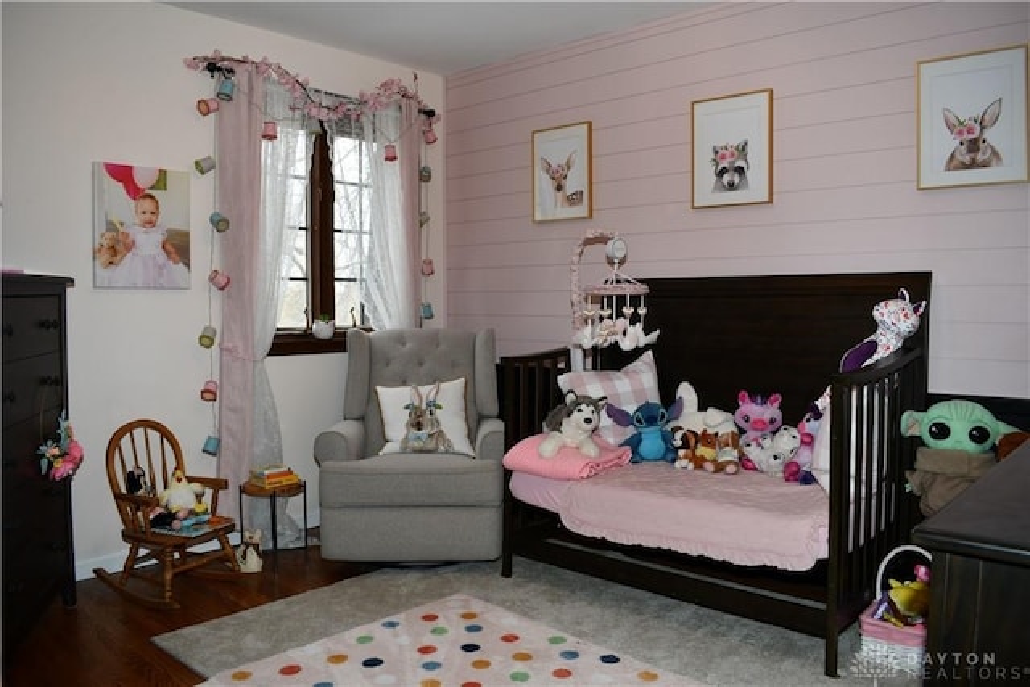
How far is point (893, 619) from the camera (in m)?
2.510
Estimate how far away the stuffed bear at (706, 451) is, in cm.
324.8
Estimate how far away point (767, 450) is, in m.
3.104
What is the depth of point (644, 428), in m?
3.424
